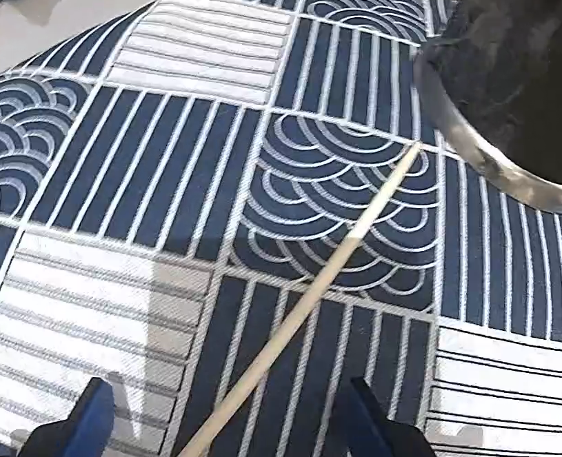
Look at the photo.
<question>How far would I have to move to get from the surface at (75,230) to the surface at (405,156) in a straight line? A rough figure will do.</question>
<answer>0.13 m</answer>
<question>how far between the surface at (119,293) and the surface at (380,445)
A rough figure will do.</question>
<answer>0.09 m</answer>
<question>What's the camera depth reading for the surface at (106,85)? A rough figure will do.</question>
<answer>0.17 m</answer>
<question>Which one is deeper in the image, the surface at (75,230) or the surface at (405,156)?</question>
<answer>the surface at (405,156)</answer>
